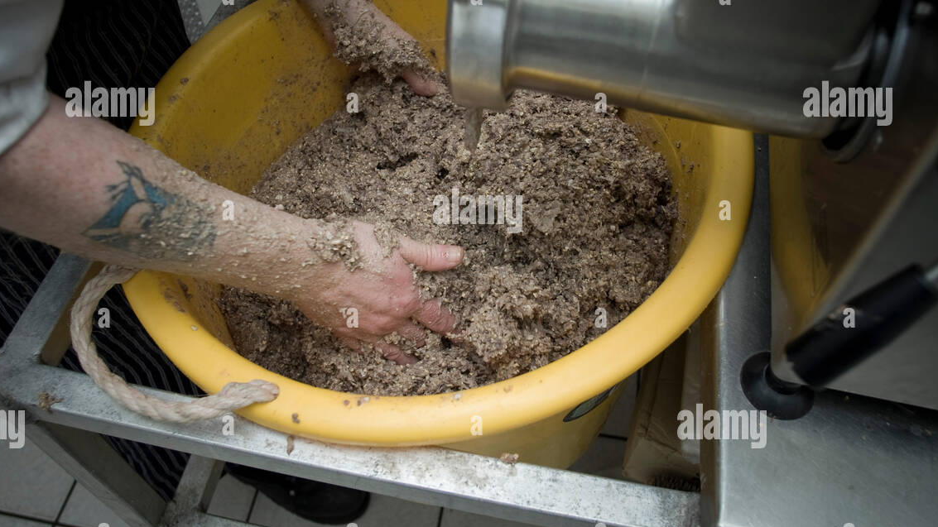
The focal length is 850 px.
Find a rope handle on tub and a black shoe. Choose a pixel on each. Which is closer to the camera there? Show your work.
Rope handle on tub: pixel (133, 394), depth ≈ 63.7 cm
Black shoe: pixel (305, 495), depth ≈ 116.8 cm
Depths: 63.7 < 116.8
Closer to the camera: rope handle on tub
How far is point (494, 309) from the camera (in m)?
0.746
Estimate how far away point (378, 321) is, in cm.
73.1
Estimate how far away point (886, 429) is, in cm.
60.3
